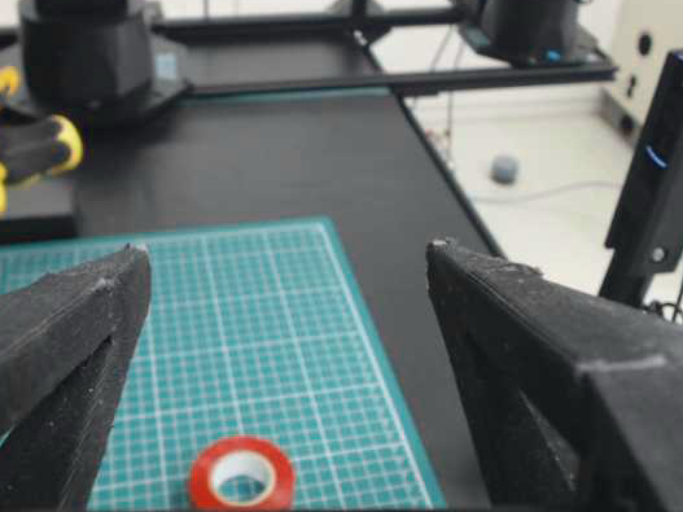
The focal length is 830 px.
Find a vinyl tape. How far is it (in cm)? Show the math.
Position in the image: (241, 475)
Edge pixels: (189, 473), (294, 473)
Span in pixels = 294 - 189 = 105 px
Physical span ≈ 5.9 cm
Distance from the camera = focal length * physical span / span in pixels = 830 * 5.9 / 105 = 46.6 cm
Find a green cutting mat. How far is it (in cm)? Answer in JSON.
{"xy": [258, 311], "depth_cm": 60.1}
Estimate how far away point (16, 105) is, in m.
0.784
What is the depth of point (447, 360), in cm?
57.1
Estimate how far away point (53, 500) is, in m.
0.121
